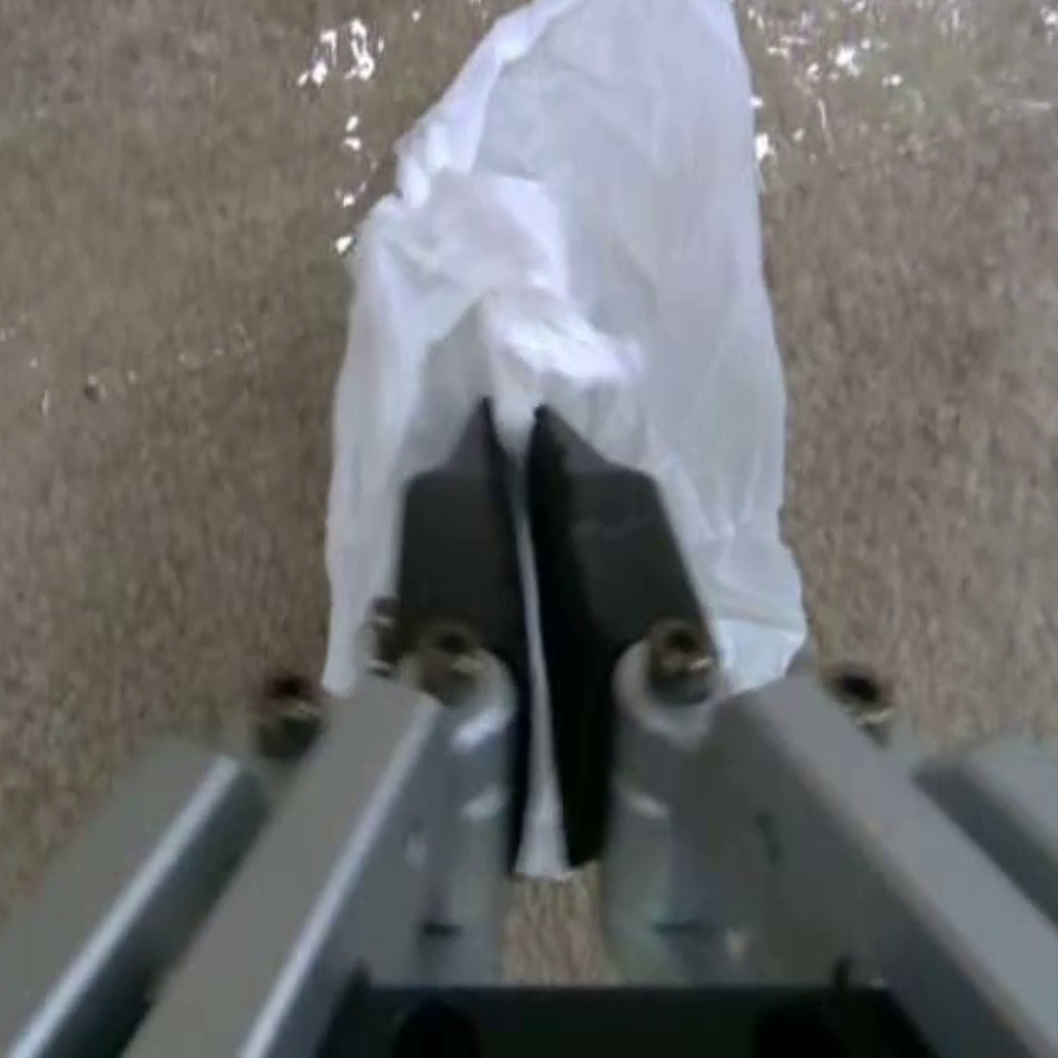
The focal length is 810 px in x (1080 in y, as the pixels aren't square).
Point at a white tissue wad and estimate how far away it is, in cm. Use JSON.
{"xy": [562, 246], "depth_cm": 14.2}
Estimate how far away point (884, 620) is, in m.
0.139
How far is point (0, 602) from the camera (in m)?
0.128
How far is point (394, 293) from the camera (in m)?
0.137
